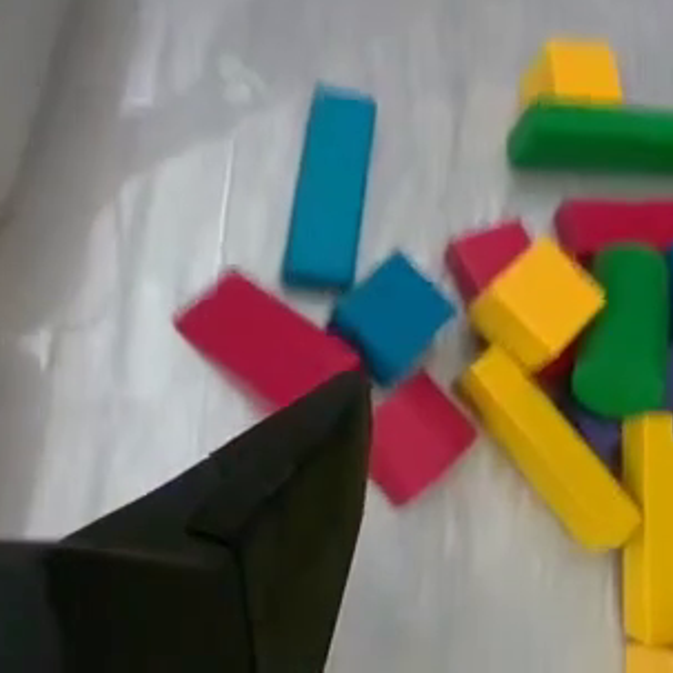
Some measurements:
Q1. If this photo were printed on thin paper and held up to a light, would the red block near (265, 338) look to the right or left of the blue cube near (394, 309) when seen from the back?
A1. right

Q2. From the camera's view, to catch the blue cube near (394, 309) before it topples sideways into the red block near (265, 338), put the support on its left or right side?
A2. left

